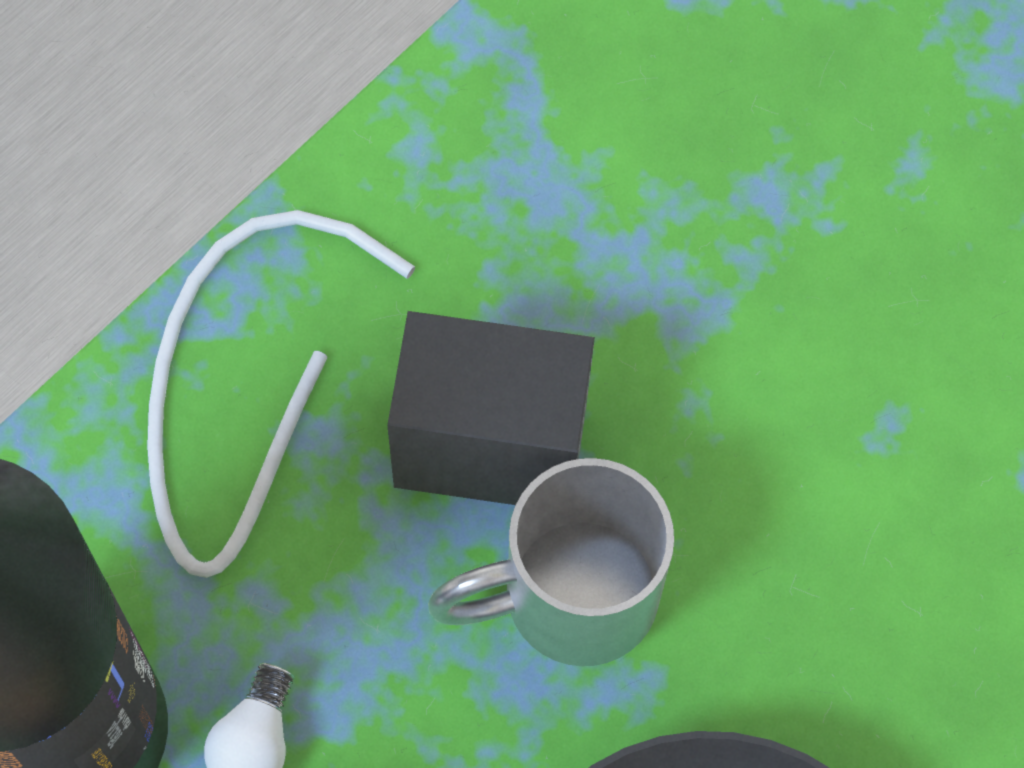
### the depth at the bulb at (252, 725)?
a. 212 cm
b. 99 cm
c. 46 cm
d. 458 cm
b

### the depth at the box at (485, 406)?
a. 191 cm
b. 98 cm
c. 26 cm
d. 51 cm
b

### the depth at pixel (67, 754)?
a. 187 cm
b. 821 cm
c. 89 cm
d. 391 cm
c

### the depth at the mug at (577, 560)?
a. 104 cm
b. 173 cm
c. 38 cm
d. 63 cm
a

